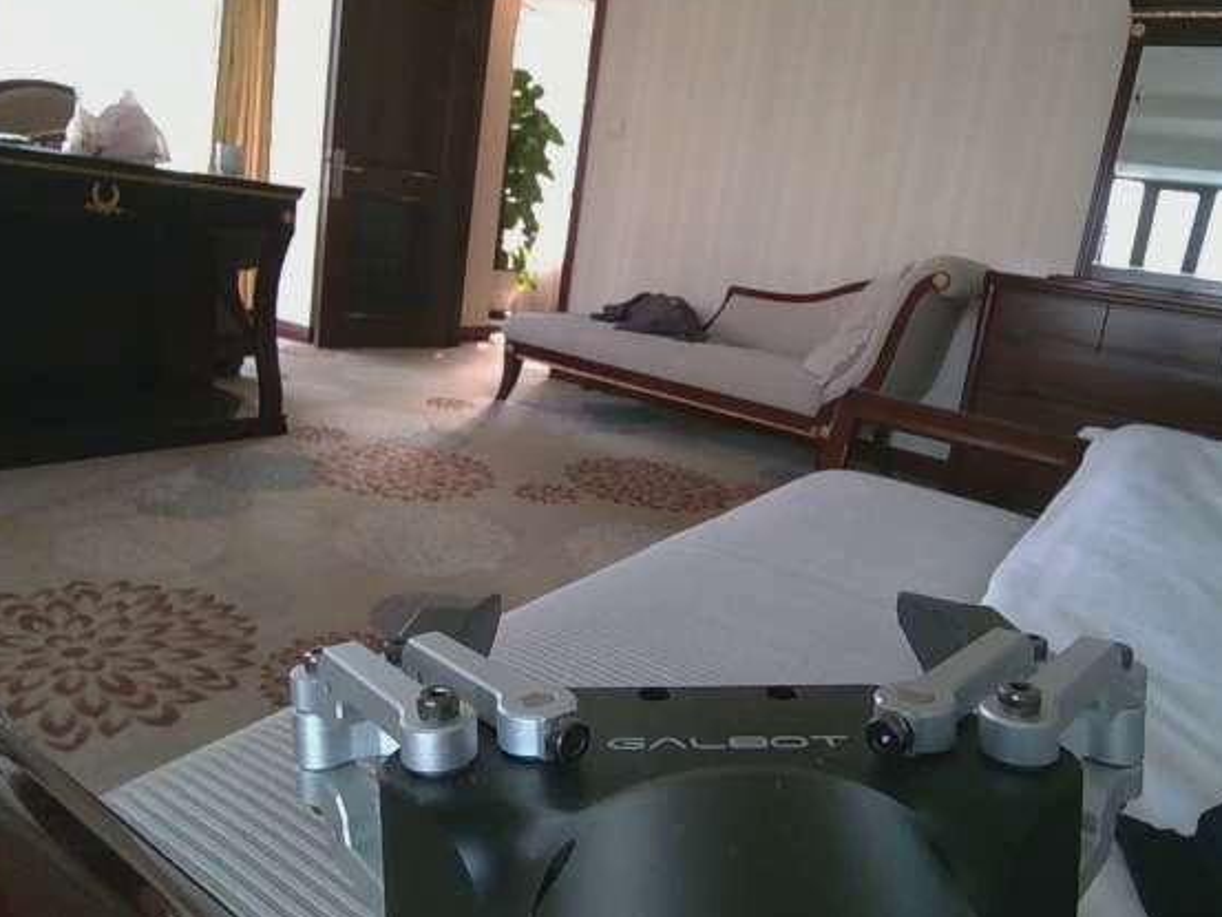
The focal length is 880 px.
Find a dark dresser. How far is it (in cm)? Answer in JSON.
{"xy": [102, 334], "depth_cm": 265.9}
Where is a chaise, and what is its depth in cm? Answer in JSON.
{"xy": [778, 356], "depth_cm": 357.0}
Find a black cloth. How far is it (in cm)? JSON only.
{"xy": [652, 312], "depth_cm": 388.3}
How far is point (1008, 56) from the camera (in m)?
3.374
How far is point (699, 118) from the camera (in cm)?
407.5
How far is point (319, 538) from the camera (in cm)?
210.5
